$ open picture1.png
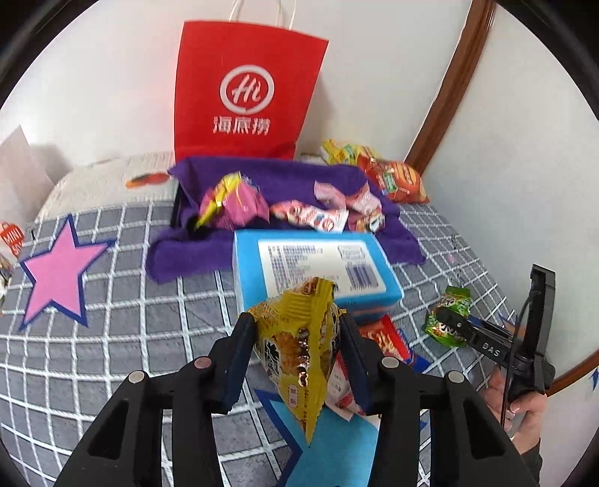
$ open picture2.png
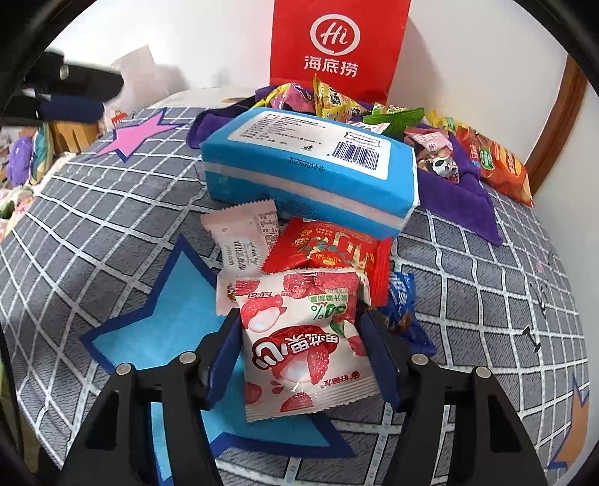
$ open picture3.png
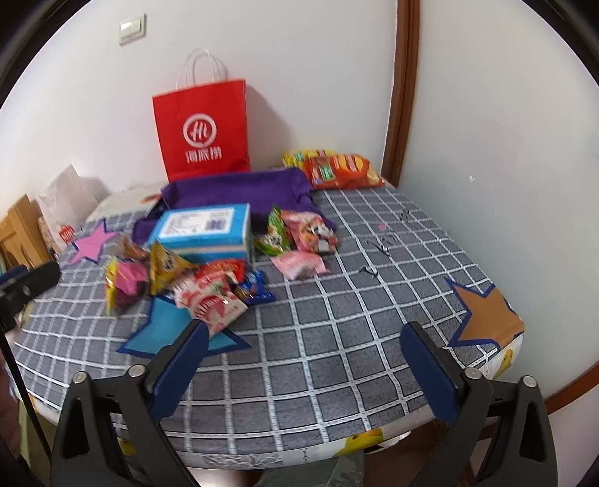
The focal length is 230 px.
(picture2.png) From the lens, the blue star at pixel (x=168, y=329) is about 11.2 cm away.
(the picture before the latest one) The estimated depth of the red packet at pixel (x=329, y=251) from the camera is 13.0 cm.
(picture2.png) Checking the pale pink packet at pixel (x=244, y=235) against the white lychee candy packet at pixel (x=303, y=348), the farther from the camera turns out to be the pale pink packet.
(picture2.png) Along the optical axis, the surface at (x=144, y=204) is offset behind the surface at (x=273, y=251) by 3.4 cm.
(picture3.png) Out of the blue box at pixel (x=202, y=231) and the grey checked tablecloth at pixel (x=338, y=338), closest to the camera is the grey checked tablecloth.
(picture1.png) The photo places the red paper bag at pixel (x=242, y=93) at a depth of 28.3 cm.
